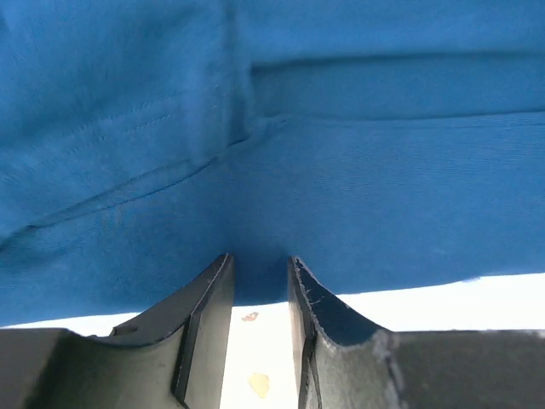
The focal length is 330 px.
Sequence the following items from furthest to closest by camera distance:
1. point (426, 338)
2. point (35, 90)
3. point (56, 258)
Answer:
1. point (56, 258)
2. point (35, 90)
3. point (426, 338)

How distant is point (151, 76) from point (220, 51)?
0.098 feet

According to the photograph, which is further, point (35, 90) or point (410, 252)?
point (410, 252)

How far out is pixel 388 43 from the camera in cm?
14.2

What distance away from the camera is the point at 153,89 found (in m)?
0.135

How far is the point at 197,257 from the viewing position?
0.156m

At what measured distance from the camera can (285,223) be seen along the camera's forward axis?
157mm

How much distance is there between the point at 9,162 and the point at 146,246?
0.212 feet

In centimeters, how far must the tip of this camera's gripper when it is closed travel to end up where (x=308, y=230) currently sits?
2.8

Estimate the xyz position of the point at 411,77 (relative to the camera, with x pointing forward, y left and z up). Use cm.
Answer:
(15.0, -6.1, 5.9)

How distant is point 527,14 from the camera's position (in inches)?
5.43

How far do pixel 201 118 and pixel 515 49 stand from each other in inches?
5.67

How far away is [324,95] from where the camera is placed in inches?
5.83

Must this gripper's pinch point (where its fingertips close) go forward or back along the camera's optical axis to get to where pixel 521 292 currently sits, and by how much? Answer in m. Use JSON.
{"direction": "forward", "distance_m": 0.035}

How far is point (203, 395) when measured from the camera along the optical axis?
0.274 ft

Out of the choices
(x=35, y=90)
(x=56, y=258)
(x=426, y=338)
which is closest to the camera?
(x=426, y=338)

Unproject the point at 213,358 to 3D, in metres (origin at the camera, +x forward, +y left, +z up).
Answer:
(0.098, 0.019, -0.045)

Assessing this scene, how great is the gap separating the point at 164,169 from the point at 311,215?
70 mm

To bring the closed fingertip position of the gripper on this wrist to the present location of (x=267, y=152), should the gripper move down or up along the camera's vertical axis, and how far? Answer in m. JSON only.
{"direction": "up", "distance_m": 0.049}

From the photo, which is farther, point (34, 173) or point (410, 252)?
point (410, 252)

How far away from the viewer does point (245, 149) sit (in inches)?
5.90

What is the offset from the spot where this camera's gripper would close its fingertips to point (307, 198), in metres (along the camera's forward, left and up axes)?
(0.008, -0.022, 0.029)

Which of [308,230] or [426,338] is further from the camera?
[308,230]

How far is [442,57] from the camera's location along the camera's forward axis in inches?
5.88

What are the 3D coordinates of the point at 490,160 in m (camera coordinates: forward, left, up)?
(0.160, -0.104, 0.023)

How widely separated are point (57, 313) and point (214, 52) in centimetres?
14.0

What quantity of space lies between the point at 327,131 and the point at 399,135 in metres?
0.035
